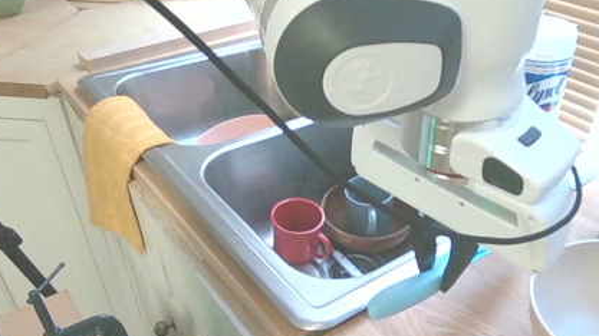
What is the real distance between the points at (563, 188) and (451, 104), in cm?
10.5
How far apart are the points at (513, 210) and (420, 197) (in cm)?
8.9
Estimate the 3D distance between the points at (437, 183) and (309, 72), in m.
0.179
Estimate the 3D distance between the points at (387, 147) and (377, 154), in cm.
1.5
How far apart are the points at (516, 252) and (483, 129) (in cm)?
10.7
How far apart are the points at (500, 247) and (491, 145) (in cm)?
9.8
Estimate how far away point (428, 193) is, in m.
0.470
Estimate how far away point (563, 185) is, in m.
0.403
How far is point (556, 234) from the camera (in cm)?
40.6
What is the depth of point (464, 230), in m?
0.463
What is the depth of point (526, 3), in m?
0.330
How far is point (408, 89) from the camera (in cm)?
32.9
